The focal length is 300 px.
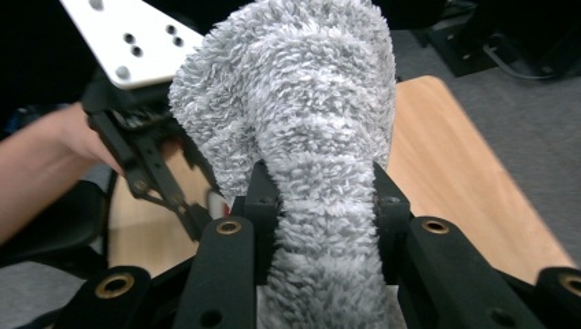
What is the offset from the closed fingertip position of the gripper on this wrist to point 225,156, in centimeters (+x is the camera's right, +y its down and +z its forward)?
(-3.4, -1.2, 0.5)

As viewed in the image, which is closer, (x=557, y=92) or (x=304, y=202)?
(x=304, y=202)

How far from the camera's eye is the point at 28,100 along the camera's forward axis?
46.87 inches

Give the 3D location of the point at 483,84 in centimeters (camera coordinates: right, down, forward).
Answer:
(85.9, -35.9, 130.5)

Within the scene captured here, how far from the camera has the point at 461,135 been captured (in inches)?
18.80

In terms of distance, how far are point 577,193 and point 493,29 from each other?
2.542 feet

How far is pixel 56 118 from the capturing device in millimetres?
239

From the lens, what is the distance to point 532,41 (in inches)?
50.07

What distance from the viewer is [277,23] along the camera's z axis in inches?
3.62

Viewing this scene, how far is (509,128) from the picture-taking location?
119.5 centimetres

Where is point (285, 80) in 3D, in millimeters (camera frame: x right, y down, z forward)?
(-1, -25, 88)

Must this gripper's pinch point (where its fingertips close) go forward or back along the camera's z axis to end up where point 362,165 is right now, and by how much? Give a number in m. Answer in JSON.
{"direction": "back", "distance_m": 0.028}

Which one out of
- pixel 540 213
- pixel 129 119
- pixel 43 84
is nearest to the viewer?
pixel 129 119

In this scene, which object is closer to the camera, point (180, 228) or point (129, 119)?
point (129, 119)

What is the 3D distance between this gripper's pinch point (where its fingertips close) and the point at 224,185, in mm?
38

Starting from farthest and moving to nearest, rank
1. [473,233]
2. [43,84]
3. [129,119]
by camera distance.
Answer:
[43,84] → [473,233] → [129,119]

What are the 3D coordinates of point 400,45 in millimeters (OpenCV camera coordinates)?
(549, -586, 1452)

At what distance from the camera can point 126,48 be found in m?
0.143

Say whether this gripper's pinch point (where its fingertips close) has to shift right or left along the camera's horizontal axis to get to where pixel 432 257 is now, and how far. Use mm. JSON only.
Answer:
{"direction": "right", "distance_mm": 21}

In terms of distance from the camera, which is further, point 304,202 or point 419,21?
point 419,21

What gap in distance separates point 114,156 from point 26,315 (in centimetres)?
128.9

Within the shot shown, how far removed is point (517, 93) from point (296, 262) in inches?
62.07

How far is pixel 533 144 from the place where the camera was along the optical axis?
45.46 inches

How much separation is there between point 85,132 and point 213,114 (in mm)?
168

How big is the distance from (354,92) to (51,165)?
0.948ft

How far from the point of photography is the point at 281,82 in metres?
0.088

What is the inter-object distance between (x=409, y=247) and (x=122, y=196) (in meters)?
0.506
